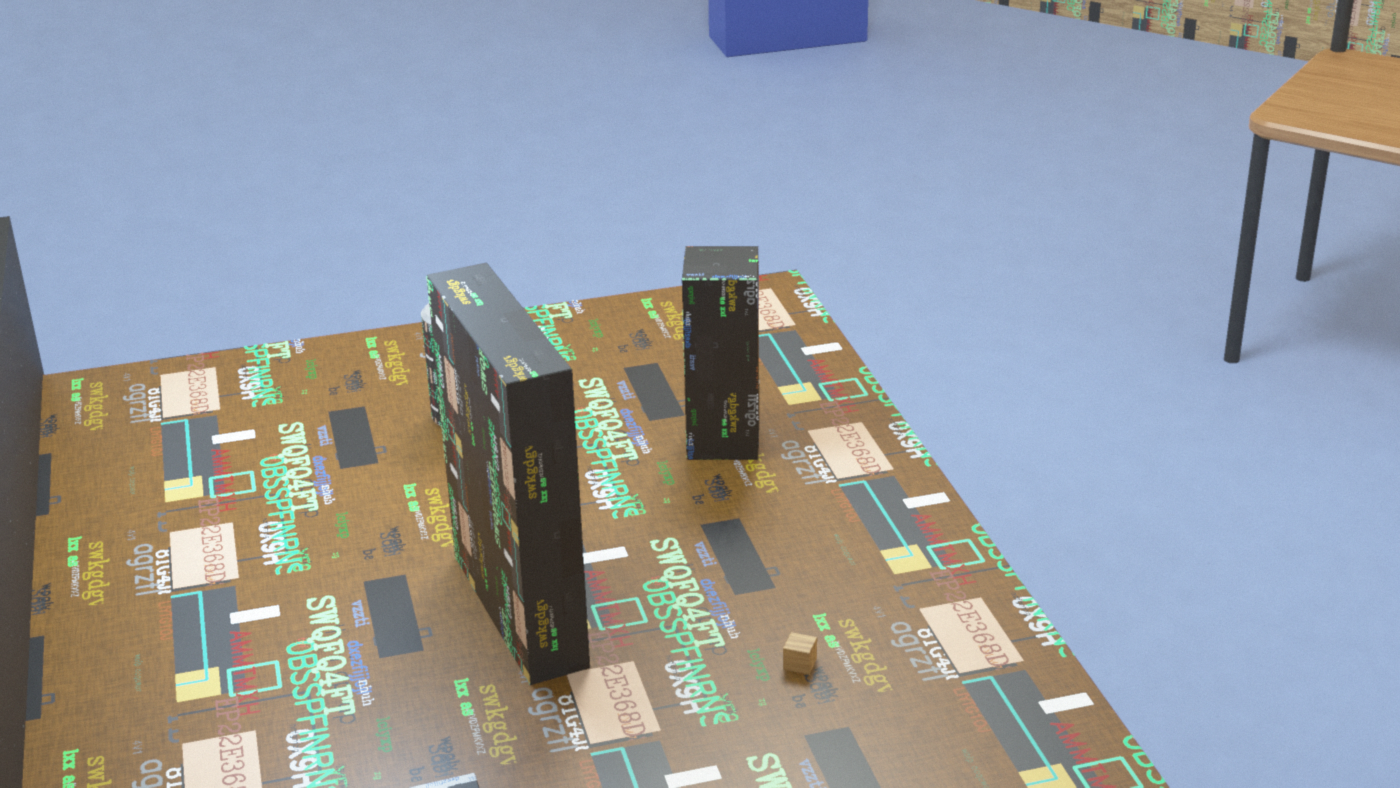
Between the surface at <1215, 741> and the box at <511, 469>, the one lying at greater depth is the surface at <1215, 741>.
Between the cube at <800, 653> and the surface at <674, 328>, the one lying at greater depth is the surface at <674, 328>.
Between the surface at <1223, 344> and the surface at <909, 767>, the one lying at greater depth is the surface at <1223, 344>.
Between the surface at <424, 313> and the surface at <502, 615>, the one lying at greater depth is the surface at <424, 313>.
From the cube at <800, 653> to the surface at <502, 615> it is twenty-five centimetres.
The depth of the surface at <583, 512> is one hundred seventy-six centimetres.
Going straight from the box at <511, 469> to the surface at <424, 313> covers forty-four centimetres.
The distance from the surface at <583, 512> to the surface at <909, 767> is forty-four centimetres.
